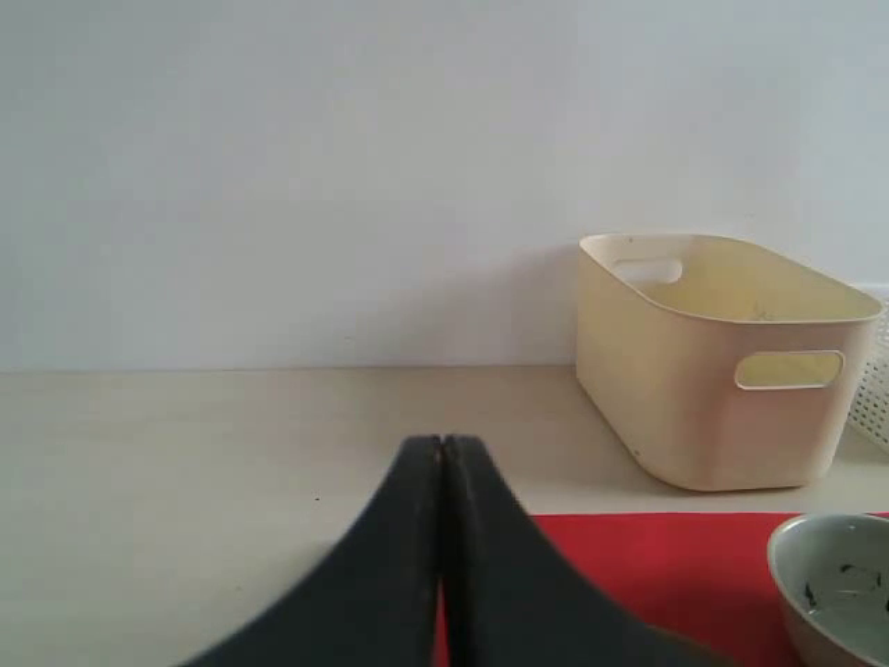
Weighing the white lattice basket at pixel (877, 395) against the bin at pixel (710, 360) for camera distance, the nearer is the bin.
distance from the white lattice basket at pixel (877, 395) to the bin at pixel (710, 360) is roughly 8.9 inches
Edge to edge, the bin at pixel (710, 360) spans 9.5 inches.
